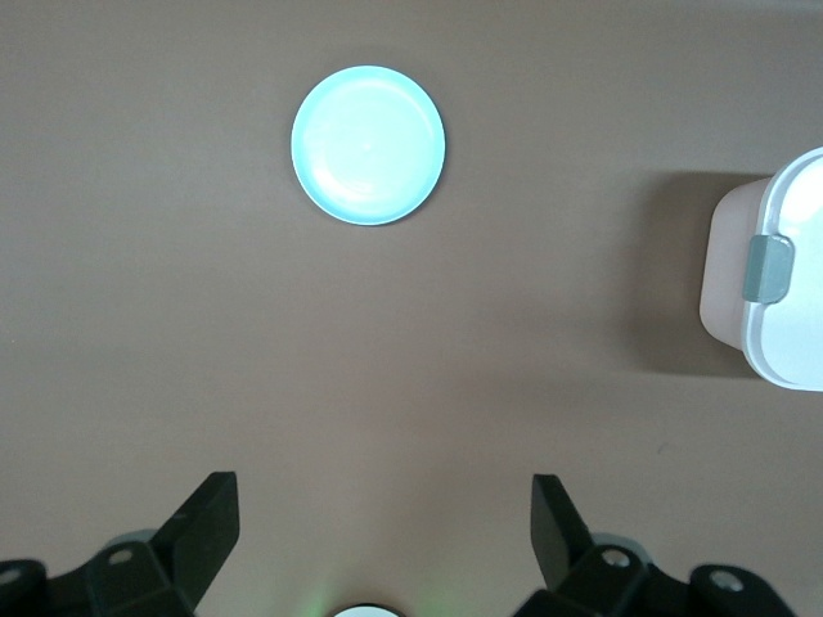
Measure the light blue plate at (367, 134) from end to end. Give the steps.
True span ≈ 18.5 cm
Edges: (368, 66), (368, 224)
Span in pixels = 224 − 66 = 158 px
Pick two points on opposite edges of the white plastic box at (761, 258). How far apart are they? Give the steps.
True span ≈ 20.7 cm
Edges: (761, 180), (761, 374)
Span in pixels = 374 − 180 = 194 px
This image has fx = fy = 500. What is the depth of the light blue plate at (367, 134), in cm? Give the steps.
Distance from the camera = focal length × true span / span in pixels = 500 × 18.5 / 158 = 58.5 cm
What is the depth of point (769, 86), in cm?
59.5
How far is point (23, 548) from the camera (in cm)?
70.9
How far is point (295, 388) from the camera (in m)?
0.665
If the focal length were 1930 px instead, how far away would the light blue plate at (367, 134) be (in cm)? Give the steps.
Distance from the camera = focal length × true span / span in pixels = 1930 × 18.5 / 158 = 226.0 cm
